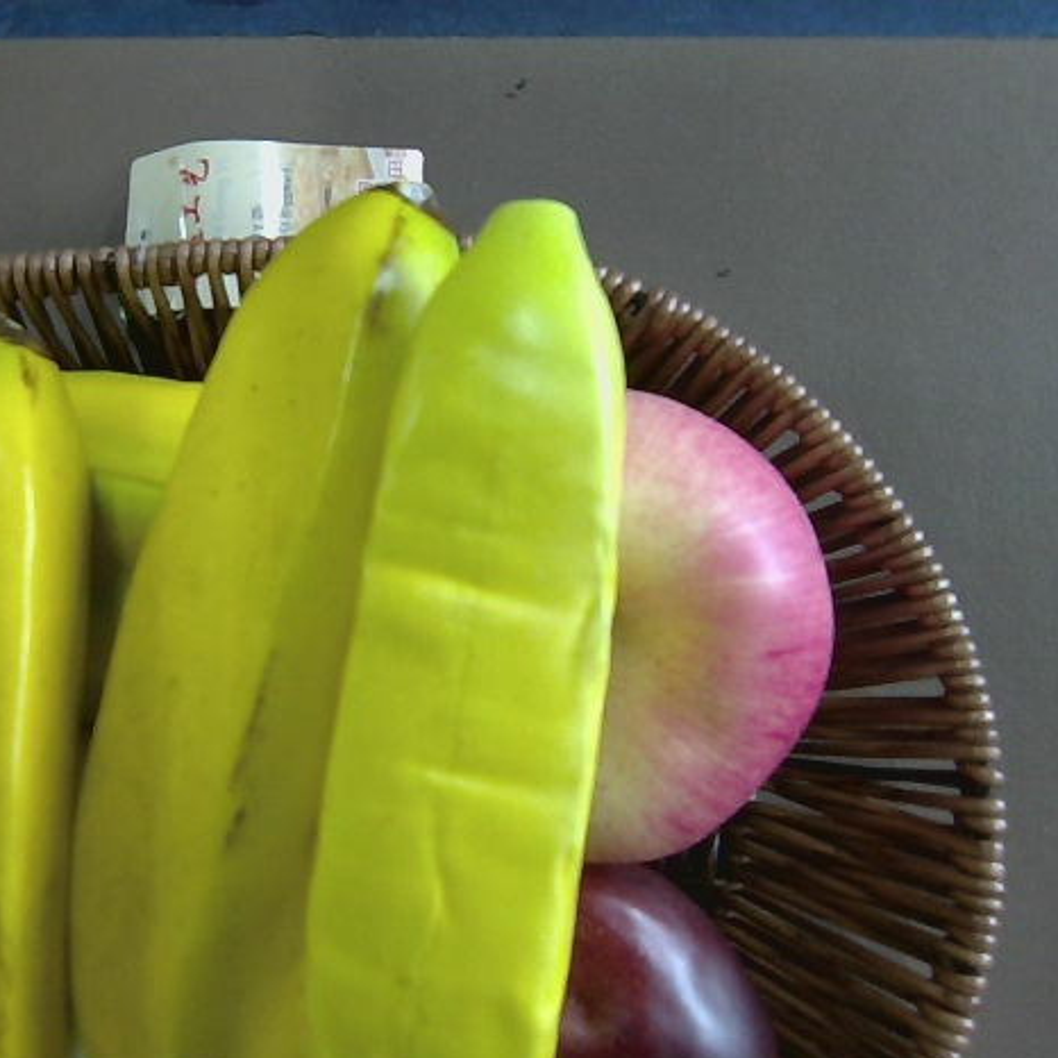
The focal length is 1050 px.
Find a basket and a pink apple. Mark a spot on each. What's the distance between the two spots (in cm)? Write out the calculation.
Basket: at (854, 884), depth ~ 21.0 cm
Pink apple: at (723, 618), depth ~ 15.9 cm
Offset in the image plane ~ 7.2 cm
Depth offset = 21.0 - 15.9 = 5.1 cm
Straight-line distance = sqrt(offset in the image plane**2 + depth offset**2) = sqrt(7.2**2 + 5.1**2) = 8.8 cm
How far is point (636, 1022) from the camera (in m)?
0.179
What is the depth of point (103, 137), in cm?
26.0
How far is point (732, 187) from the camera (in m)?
0.242
